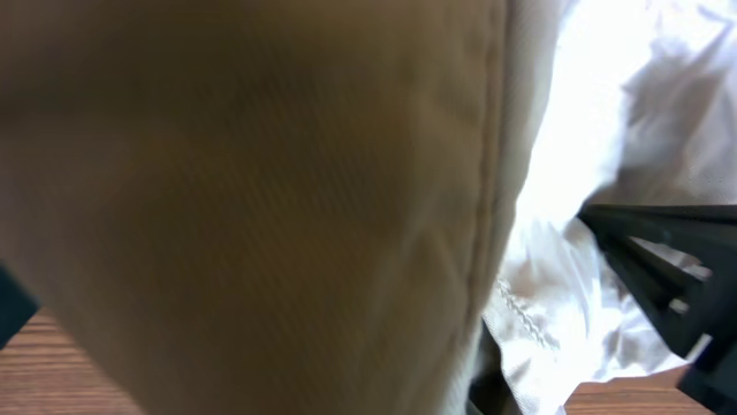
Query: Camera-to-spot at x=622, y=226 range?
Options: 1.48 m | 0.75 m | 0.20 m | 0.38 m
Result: 0.20 m
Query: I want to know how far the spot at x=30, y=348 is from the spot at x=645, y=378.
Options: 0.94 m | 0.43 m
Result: 0.43 m
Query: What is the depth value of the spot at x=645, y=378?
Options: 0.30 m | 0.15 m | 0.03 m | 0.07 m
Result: 0.30 m
